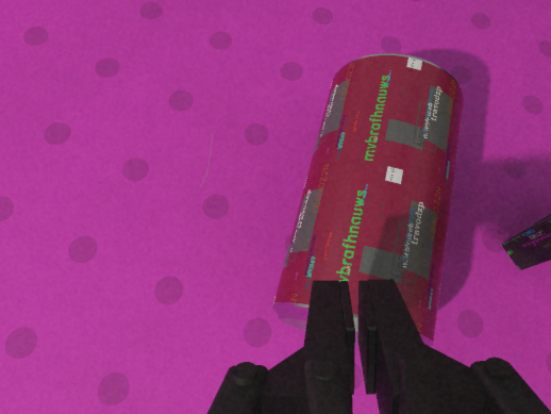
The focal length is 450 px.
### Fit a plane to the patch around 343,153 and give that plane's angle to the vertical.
50°

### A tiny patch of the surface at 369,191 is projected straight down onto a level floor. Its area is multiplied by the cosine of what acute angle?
13°

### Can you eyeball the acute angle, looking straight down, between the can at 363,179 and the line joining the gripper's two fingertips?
75°

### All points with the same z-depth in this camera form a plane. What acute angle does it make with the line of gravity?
72°

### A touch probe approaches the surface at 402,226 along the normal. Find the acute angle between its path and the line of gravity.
11°

